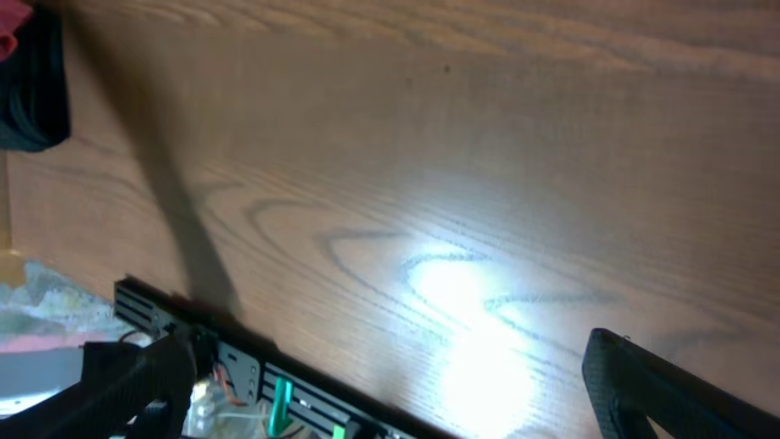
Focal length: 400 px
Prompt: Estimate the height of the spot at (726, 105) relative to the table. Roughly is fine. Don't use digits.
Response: Zero centimetres

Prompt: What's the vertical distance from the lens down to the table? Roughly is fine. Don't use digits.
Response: Thirty-seven centimetres

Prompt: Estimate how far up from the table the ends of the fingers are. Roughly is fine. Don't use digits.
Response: Twenty-nine centimetres

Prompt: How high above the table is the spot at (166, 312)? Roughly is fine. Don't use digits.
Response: Three centimetres

